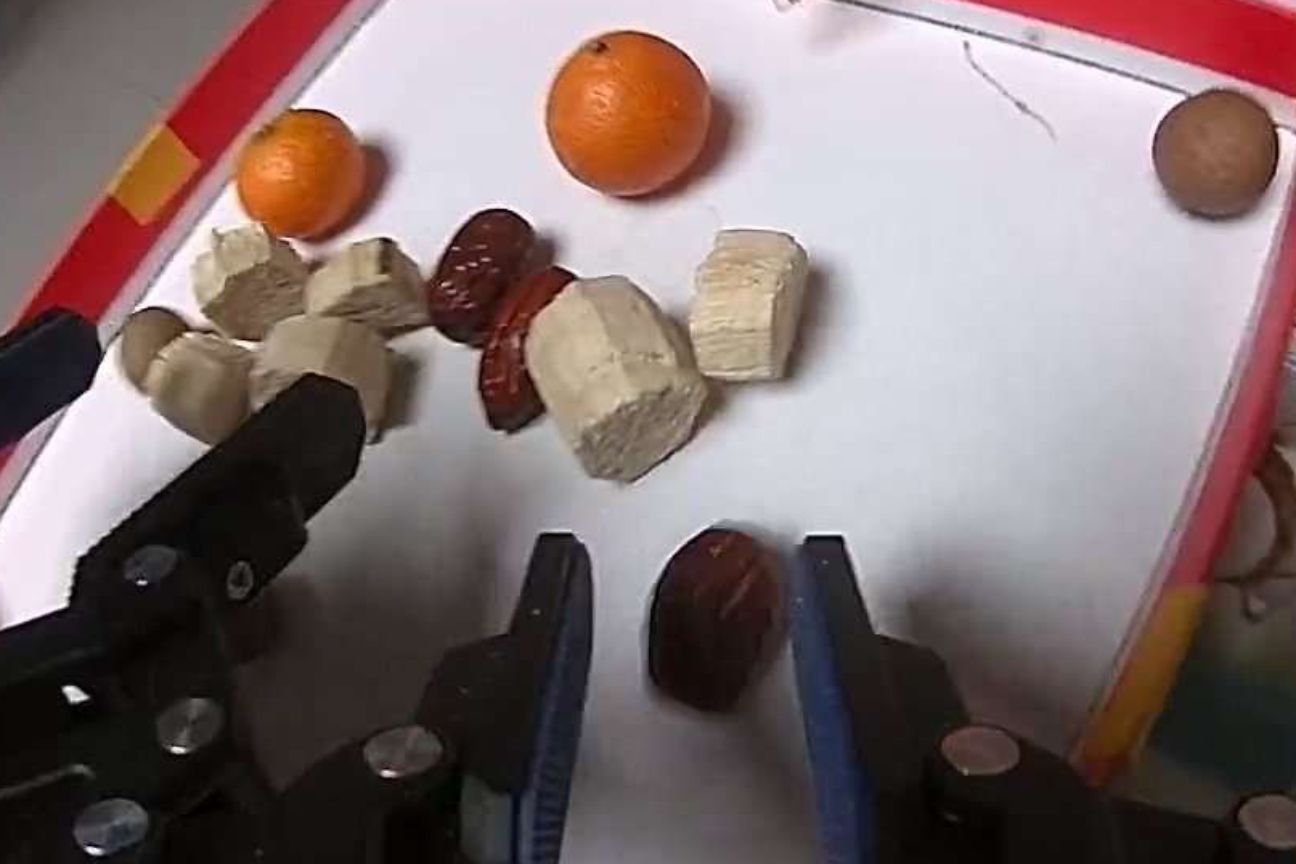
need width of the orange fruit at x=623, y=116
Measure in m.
0.032 m.
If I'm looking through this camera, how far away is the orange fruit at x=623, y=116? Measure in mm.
185 mm.
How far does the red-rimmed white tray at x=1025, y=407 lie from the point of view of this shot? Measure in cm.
16.0 cm.
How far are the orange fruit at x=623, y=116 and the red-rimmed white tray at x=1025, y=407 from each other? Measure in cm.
9.1 cm.
